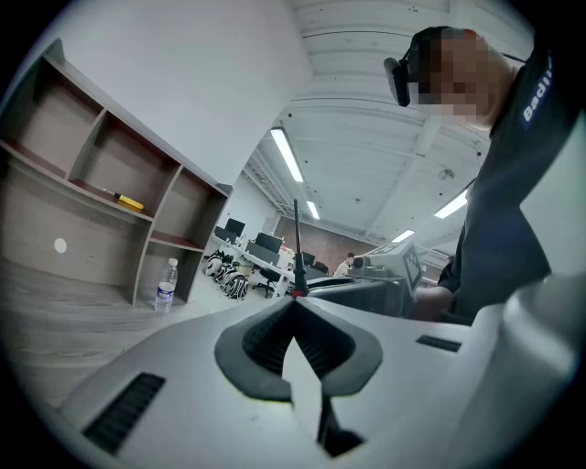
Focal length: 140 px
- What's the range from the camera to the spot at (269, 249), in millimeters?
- about 2708 mm
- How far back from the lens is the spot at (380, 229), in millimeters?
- about 3997 mm
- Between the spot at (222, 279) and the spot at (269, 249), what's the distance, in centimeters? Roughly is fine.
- about 107 cm
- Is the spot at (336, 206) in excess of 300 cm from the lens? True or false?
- true
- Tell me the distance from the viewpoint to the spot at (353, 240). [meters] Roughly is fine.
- about 4.40 m
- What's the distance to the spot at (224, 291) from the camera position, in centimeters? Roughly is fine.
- about 209 cm
